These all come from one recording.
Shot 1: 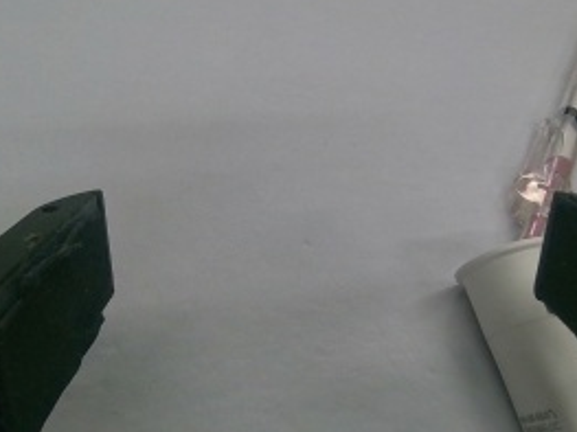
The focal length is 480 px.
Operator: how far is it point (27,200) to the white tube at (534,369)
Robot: ~133 millimetres
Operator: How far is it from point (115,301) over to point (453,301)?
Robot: ~90 millimetres
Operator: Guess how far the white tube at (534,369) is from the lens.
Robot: ~108 millimetres
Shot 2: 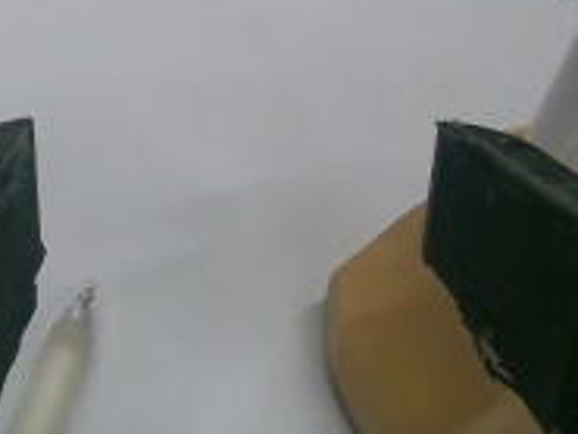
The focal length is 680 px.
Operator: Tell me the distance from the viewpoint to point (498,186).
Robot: ~98 millimetres
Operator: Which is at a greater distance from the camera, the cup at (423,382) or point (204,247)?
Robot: point (204,247)
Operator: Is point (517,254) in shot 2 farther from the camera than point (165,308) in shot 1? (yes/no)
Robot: no
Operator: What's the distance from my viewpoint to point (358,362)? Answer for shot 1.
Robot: ~119 millimetres
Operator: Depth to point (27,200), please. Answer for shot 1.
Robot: ~127 millimetres
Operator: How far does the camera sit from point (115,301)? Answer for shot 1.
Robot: ~117 millimetres
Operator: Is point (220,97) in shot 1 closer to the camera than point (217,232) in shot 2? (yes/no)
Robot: yes
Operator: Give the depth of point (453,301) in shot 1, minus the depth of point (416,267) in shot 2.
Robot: -50 millimetres
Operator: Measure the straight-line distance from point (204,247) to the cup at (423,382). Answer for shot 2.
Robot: ~77 millimetres
